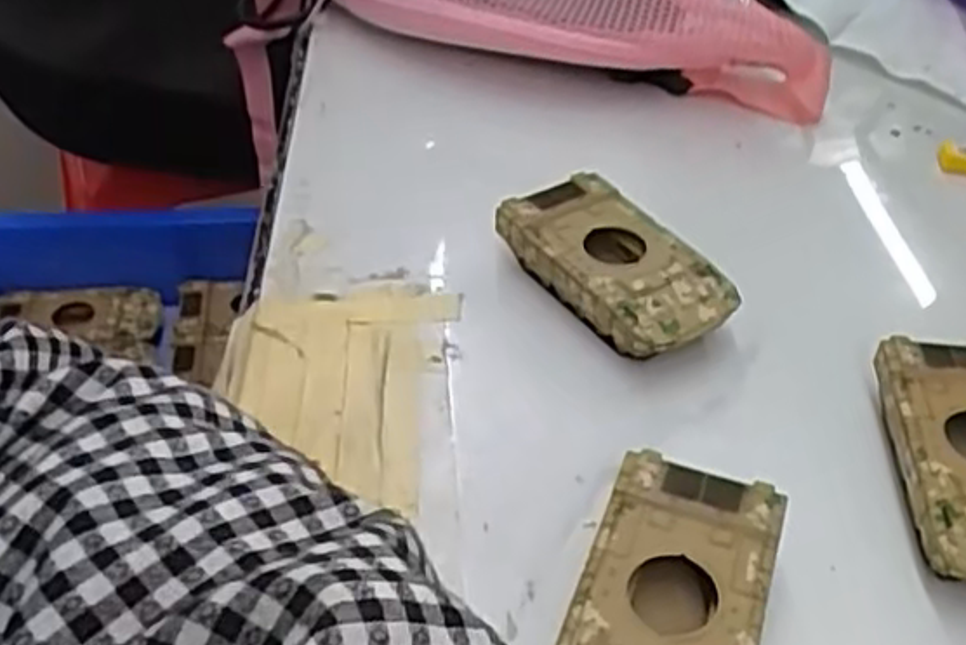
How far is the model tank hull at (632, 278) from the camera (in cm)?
39.8
